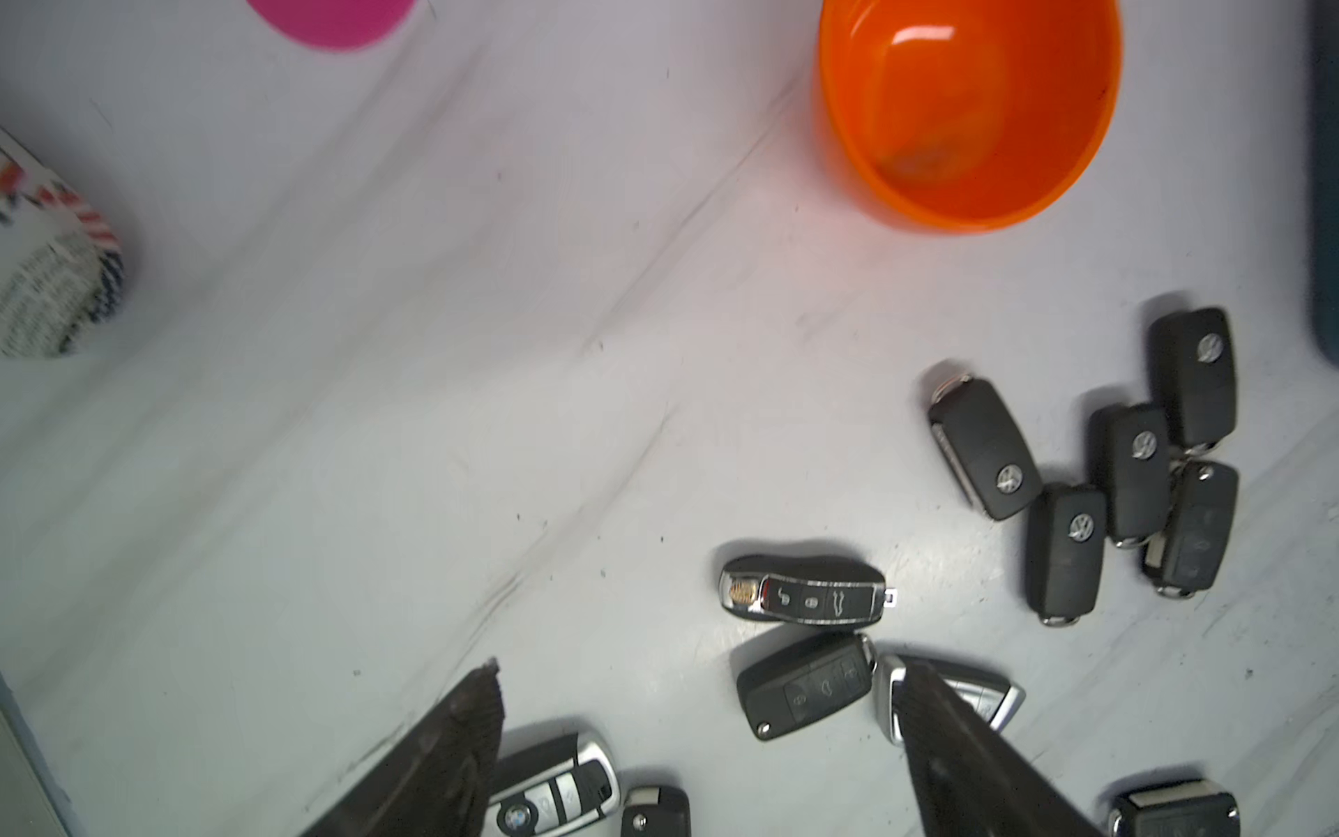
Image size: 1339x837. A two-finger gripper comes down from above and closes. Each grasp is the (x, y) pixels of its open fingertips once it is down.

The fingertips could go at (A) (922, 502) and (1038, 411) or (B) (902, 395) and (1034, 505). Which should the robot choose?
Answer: A

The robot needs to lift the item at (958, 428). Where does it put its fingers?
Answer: [[927, 480], [1020, 409]]

